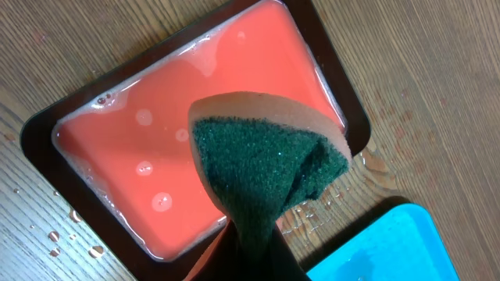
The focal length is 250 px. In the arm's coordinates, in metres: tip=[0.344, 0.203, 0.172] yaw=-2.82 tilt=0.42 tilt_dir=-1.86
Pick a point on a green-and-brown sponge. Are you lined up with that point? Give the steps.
Green-and-brown sponge: pixel (266, 168)
Going straight down, the gripper lands at: (248, 230)
Offset right in the picture ≈ 0.002 m
Offset up in the picture ≈ 0.027 m
Picture right, in the arm's axes = (cos(yaw), sin(yaw)) = (cos(-2.82), sin(-2.82)) = (-0.949, -0.316)
Picture up, in the arm's axes = (-sin(yaw), cos(yaw)) = (0.316, -0.949)
Move = offset right × picture right + offset up × picture up = 0.002 × (-0.949, -0.316) + 0.027 × (0.316, -0.949) = (0.007, -0.026) m
New position = tip + move = (0.344, 0.203) + (0.007, -0.026) = (0.351, 0.177) m
Length of the move = √(0.007² + (-0.026)²) = 0.027 m
Lined up (within 0.02 m)? 0.027 ≥ 0.02, so no
